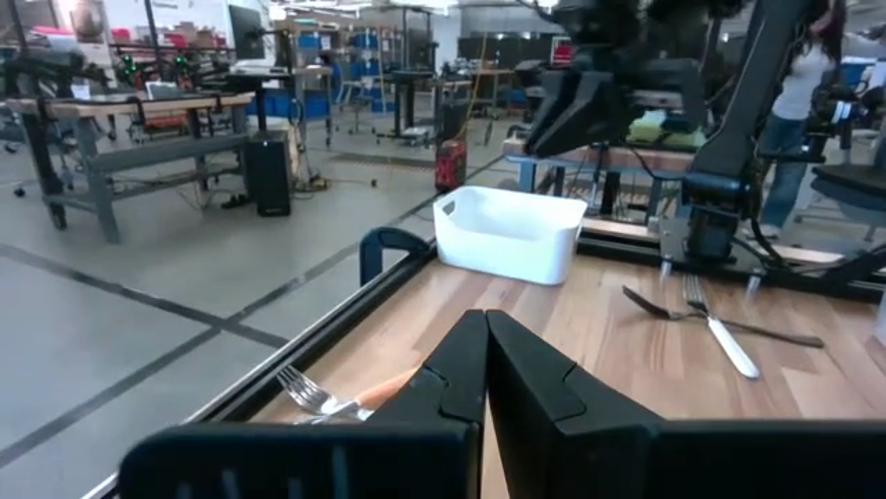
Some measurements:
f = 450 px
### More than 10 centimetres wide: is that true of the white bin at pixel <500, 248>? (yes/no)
yes

